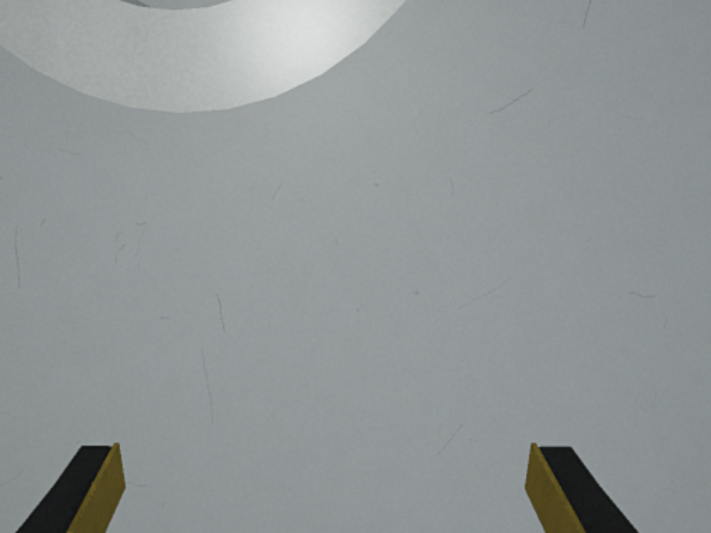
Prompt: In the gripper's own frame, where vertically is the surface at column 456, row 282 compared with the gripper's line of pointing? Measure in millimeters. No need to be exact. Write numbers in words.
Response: Thirteen millimetres up.

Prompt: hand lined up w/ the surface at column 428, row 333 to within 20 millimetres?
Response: Nope.

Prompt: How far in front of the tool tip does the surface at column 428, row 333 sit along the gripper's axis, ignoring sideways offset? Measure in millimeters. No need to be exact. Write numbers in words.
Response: Seventy-five millimetres.

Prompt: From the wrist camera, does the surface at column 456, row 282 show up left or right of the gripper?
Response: Right.

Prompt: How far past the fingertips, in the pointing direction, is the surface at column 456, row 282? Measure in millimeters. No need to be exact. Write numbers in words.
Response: Seventy-five millimetres.

